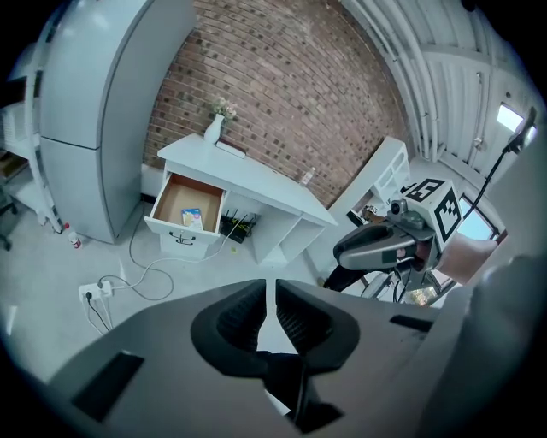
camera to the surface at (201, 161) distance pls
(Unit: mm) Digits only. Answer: 551
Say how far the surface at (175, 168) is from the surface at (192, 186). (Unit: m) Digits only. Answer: 0.201
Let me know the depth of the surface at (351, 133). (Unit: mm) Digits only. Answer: 1223
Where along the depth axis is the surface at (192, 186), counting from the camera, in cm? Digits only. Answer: 68.9
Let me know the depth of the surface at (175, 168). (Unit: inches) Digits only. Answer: 19.5
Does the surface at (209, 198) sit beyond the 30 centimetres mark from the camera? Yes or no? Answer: yes
